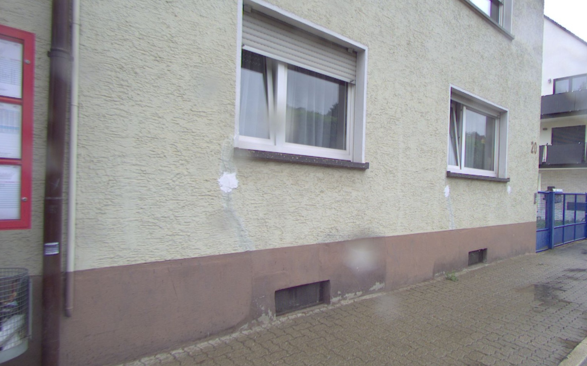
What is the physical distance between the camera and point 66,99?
2.57 m

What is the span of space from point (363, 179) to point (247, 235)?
178 cm

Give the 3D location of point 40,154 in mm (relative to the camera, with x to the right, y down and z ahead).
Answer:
(-1657, -176, 2601)

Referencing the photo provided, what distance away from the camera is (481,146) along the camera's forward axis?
795 cm

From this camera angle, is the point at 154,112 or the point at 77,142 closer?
the point at 77,142

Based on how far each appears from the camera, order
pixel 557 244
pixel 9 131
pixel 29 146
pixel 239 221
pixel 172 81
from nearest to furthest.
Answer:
1. pixel 9 131
2. pixel 29 146
3. pixel 172 81
4. pixel 239 221
5. pixel 557 244

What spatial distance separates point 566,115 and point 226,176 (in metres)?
24.5

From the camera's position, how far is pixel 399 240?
511 cm

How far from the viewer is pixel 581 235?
11651mm

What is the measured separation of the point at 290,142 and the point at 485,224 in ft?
14.5

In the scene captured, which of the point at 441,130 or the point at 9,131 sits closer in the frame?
the point at 9,131

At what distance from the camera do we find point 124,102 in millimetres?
2939

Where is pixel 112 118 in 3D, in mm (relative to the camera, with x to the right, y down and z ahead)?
(-1324, -454, 2883)

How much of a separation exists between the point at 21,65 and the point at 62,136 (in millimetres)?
492

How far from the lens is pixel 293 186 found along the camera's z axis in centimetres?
399

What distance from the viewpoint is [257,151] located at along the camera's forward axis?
390cm

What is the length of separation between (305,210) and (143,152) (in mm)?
1733

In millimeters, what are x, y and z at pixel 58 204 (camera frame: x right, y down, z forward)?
(-1549, 138, 2602)

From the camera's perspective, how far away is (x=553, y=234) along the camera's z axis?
9.61 m

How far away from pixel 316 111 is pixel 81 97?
2.80 meters

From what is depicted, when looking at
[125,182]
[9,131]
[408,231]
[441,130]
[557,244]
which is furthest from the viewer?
[557,244]

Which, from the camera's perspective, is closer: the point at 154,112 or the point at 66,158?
the point at 66,158

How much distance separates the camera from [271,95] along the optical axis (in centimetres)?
414
